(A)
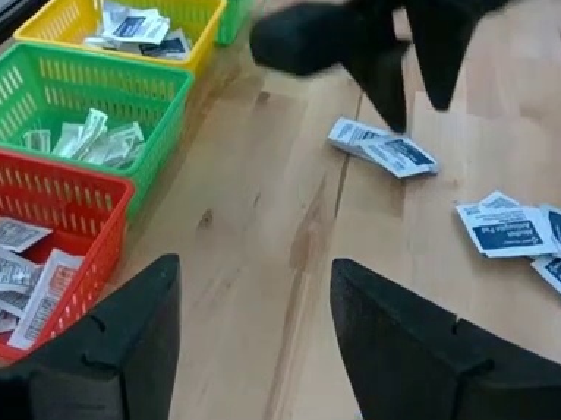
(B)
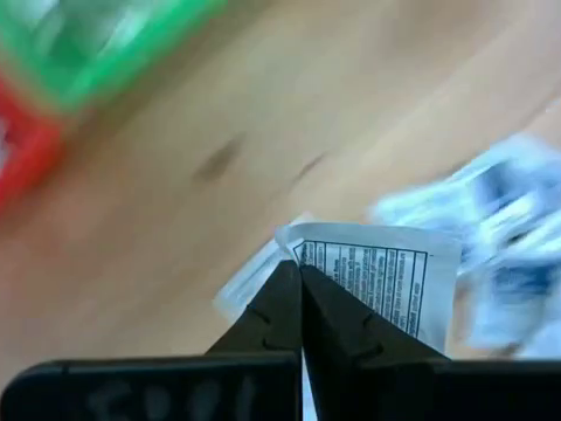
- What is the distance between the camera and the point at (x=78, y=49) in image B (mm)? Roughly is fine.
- 145 mm.
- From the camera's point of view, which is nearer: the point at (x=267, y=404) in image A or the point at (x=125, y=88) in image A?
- The point at (x=267, y=404) in image A.
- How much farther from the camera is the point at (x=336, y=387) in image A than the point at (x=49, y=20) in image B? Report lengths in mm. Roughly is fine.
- 145 mm.
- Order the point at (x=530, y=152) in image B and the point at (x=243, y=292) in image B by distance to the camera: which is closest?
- The point at (x=243, y=292) in image B.
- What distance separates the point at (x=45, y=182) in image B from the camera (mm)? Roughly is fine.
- 149 mm.
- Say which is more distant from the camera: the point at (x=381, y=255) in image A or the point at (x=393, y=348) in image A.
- The point at (x=381, y=255) in image A.
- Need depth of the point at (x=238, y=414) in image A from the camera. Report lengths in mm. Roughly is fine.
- 262 mm.
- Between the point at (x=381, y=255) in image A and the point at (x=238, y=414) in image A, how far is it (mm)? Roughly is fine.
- 143 mm.
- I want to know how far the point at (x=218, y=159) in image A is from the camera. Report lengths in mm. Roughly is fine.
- 385 mm.
